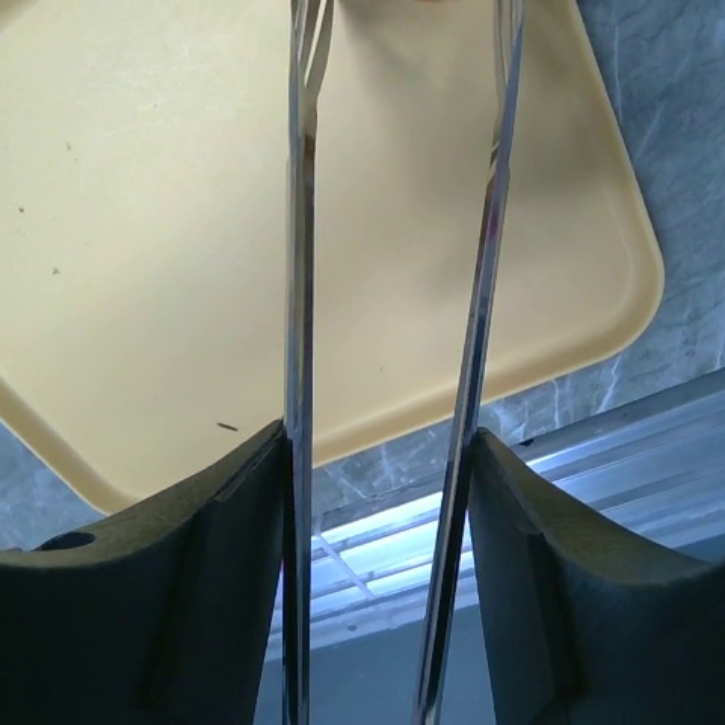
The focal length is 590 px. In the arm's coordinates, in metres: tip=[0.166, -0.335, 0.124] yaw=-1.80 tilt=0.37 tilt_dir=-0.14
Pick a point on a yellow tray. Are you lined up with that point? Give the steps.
Yellow tray: at (106, 135)
Spot straight below the gripper: (402, 278)
Offset right in the picture ~ -0.114 m
Offset up in the picture ~ 0.056 m
Picture right, in the arm's axes = (cos(yaw), sin(yaw)) = (cos(-1.80), sin(-1.80)) = (-0.227, -0.974)
Picture up, in the arm's axes = (-sin(yaw), cos(yaw)) = (0.974, -0.227)
Move = offset right * picture right + offset up * picture up = -0.114 * (-0.227, -0.974) + 0.056 * (0.974, -0.227) = (0.080, 0.098) m
Goal = tip + move = (0.166, -0.335) + (0.080, 0.098) = (0.246, -0.237) m
Length of the move = sqrt(0.080**2 + 0.098**2) = 0.127 m
Lined up (within 0.02 m)? 0.127 >= 0.02, so no
